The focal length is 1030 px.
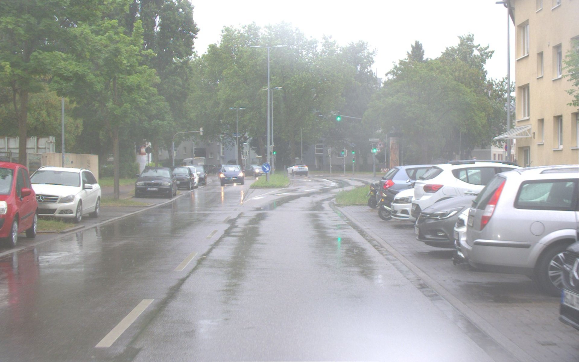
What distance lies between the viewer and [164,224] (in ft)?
155

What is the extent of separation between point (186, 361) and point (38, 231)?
14537mm

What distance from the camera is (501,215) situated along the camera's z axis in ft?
39.1

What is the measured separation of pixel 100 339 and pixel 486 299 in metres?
4.80

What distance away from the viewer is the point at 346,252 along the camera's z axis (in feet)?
58.0

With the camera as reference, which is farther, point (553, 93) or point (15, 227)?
point (553, 93)

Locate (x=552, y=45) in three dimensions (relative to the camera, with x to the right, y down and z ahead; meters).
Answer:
(10.40, -5.15, 40.58)

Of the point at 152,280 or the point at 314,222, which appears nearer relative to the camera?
the point at 152,280

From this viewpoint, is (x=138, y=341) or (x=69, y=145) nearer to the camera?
(x=138, y=341)

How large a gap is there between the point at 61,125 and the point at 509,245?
45.2 m

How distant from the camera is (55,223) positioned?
24.5 meters

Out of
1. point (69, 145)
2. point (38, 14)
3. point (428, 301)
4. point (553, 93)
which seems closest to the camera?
point (428, 301)

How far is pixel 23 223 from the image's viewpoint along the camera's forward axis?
19.3 meters

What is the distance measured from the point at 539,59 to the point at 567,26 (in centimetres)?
425

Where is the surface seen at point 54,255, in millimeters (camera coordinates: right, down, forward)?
(-6024, 2005, 26650)

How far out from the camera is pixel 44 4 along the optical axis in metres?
24.6

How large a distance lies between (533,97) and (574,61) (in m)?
7.63

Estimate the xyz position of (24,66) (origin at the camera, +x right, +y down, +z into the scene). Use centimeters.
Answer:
(-600, -250, 2353)

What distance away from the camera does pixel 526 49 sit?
45.0 meters

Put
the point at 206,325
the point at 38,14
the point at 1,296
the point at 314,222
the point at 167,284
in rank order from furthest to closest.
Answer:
the point at 314,222, the point at 38,14, the point at 1,296, the point at 167,284, the point at 206,325

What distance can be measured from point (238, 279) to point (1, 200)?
283 inches

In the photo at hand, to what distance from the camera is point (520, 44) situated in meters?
45.9

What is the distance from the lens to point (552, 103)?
40.6m
